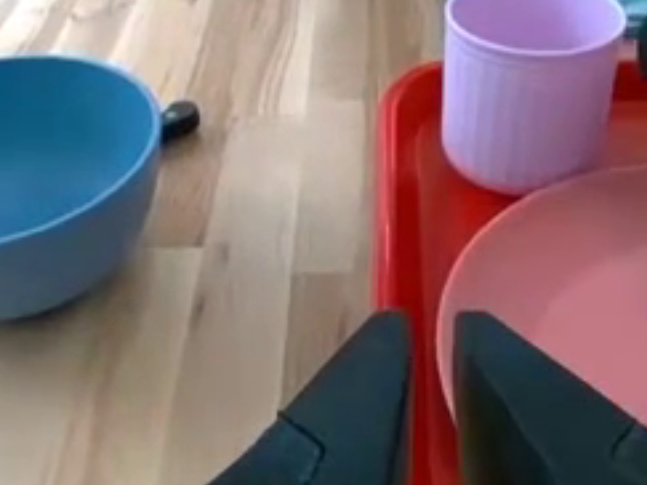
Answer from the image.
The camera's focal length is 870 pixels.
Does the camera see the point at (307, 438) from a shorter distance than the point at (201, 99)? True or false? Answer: true
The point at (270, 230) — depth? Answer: roughly 44.1 cm
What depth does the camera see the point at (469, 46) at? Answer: roughly 39.5 cm
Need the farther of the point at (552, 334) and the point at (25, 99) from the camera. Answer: the point at (25, 99)
